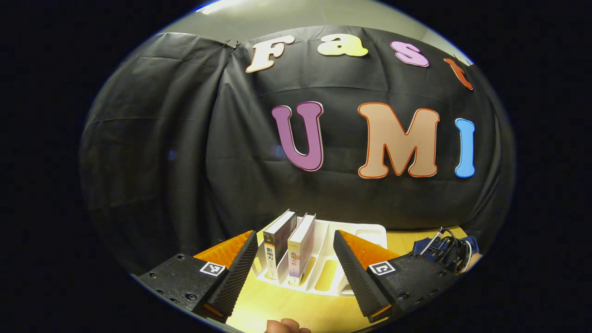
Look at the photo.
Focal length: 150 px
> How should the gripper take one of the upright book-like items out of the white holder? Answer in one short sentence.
Grip it gently by its two flat sides and lift it straight up without knocking the one beside it.
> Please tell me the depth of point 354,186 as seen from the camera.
21.8 inches
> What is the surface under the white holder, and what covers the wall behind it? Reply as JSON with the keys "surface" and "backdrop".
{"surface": "light yellowish-brown tabletop", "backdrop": "black cloth"}
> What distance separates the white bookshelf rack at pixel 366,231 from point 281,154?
19.1 inches
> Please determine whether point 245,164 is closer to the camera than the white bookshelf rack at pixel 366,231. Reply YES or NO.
NO
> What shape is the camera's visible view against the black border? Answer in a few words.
A rounded oval
